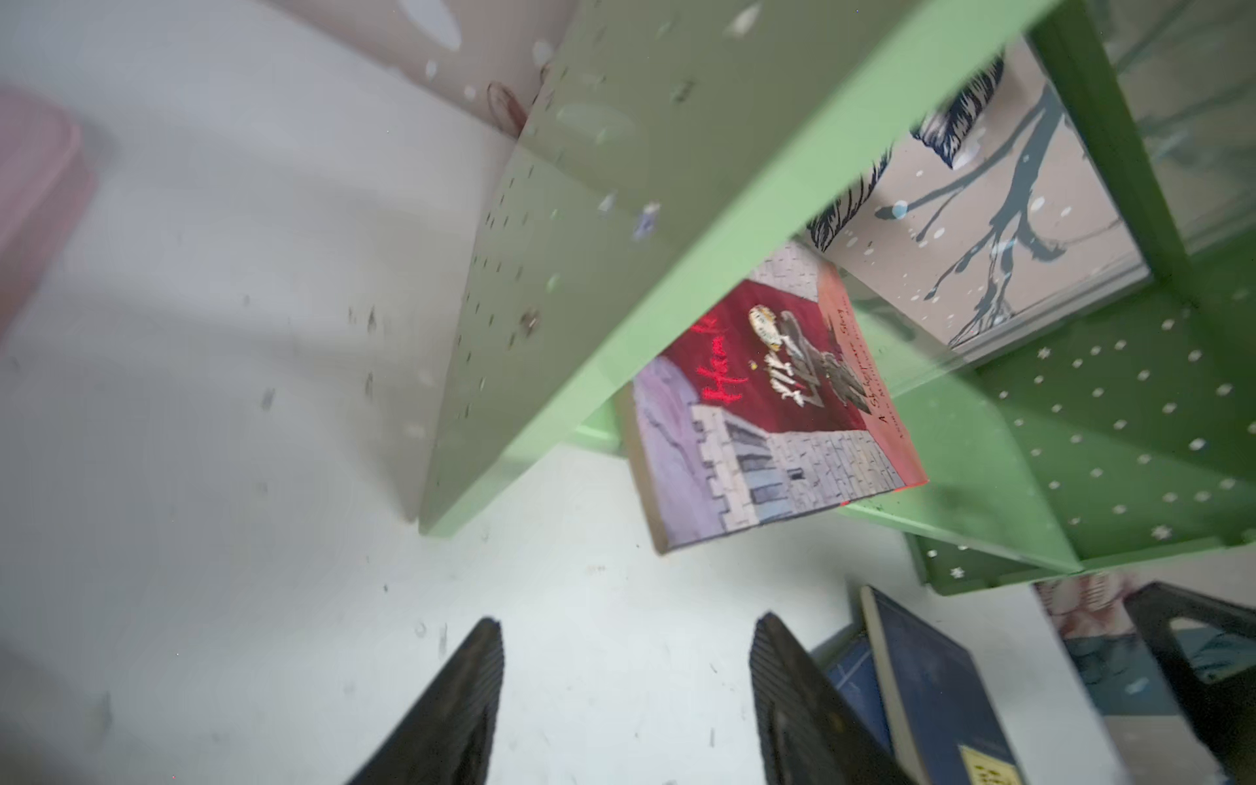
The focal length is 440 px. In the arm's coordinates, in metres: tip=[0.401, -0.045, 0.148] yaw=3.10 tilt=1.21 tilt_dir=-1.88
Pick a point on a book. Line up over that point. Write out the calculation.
Book: at (765, 432)
Going straight down, the gripper lands at: (438, 688)
Gap right in the picture ≈ 0.063 m
Gap up in the picture ≈ 0.070 m
Picture right, in the arm's axes = (cos(yaw), sin(yaw)) = (cos(3.10), sin(3.10)) = (-0.999, 0.042)
Picture up, in the arm's axes = (-sin(yaw), cos(yaw)) = (-0.042, -0.999)
Move = gap right × picture right + gap up × picture up = 0.063 × (-0.999, 0.042) + 0.070 × (-0.042, -0.999) = (-0.066, -0.067) m
Goal = tip + move = (0.401, -0.045) + (-0.066, -0.067) = (0.335, -0.112) m
Length of the move = √((-0.066)² + (-0.067)²) = 0.094 m
Lined up before the move (within 0.02 m)? 0.094 ≥ 0.02, so no
